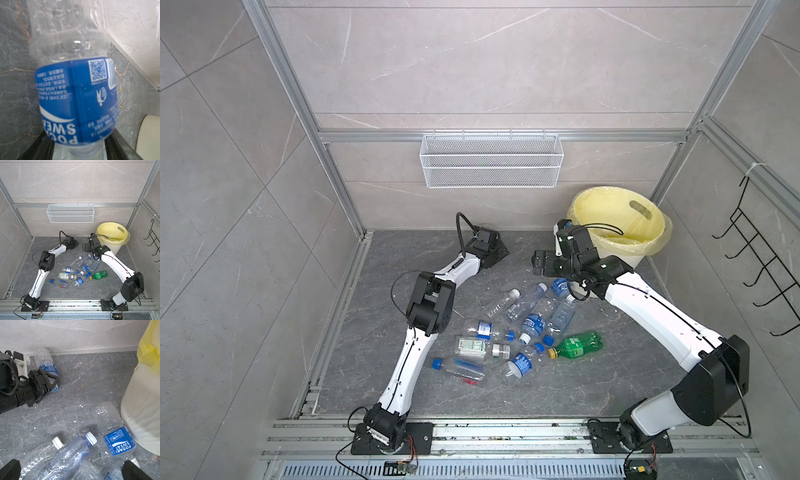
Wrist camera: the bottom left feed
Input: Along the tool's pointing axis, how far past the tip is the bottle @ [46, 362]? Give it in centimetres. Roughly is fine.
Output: 32 cm
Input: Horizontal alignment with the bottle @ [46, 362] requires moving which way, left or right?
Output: Left
